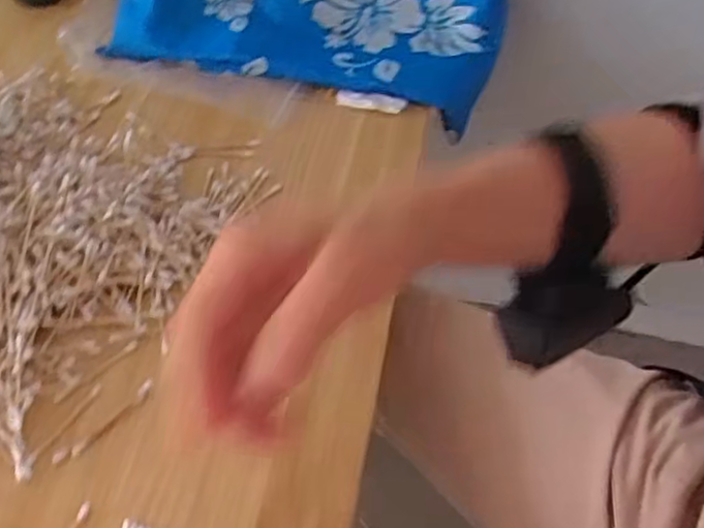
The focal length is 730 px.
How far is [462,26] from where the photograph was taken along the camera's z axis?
25.17 inches

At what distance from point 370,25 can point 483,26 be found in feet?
0.31

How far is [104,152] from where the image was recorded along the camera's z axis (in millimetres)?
580

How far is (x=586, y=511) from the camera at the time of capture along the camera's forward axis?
52.5 centimetres

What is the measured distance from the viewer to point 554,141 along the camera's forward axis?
36.3cm

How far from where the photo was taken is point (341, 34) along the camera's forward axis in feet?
2.11

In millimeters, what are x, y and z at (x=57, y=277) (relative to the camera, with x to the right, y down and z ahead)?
(-214, 10, 507)

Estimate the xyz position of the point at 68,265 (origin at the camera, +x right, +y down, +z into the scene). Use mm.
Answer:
(-206, 1, 510)

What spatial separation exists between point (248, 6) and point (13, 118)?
231 millimetres

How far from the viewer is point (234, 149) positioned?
60.7 centimetres

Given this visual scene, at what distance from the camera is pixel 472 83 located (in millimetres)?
655

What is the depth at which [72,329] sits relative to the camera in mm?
510

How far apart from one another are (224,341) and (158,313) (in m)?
0.27

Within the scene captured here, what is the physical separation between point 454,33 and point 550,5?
80 millimetres

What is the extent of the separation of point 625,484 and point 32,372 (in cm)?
39.5

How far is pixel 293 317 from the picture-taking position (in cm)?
25.0

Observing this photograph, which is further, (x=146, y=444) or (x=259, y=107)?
(x=259, y=107)

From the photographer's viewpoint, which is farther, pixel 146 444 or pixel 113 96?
pixel 113 96

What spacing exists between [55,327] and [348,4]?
0.37 meters

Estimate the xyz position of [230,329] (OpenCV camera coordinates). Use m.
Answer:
(-0.046, 0.024, 0.270)
